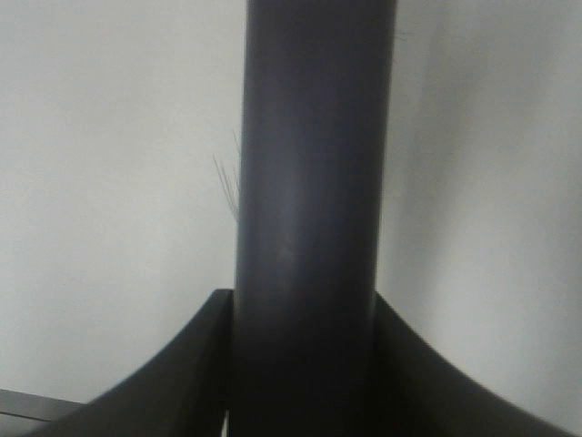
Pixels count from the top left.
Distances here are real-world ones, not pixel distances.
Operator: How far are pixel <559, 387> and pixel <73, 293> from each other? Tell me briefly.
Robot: Around 32.3 cm, point to point.
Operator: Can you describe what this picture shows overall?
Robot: A long, dark, blurry object runs down the middle of the view, from the top edge to the bottom. Black gripper parts sit on either side of its lower end, and behind it is a pale grey surface with a few thin dark marks. A darker strip shows at the bottom left.
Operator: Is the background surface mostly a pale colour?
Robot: Yes, it's a pale grey.
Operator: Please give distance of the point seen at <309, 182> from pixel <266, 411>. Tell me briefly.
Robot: That's roughly 4.4 cm.
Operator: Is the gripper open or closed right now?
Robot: It looks closed around the long dark object.
